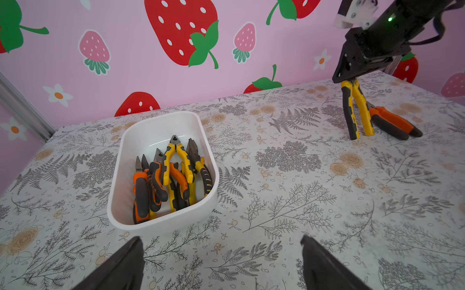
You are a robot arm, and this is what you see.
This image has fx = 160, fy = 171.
[INFO] the white storage box located at (161, 118) offset from gripper (L/R): Left: 0.149 metres.
[INFO] the white storage box located at (161, 118) forward separation from the gripper tips along the approach axis: 0.299 metres.
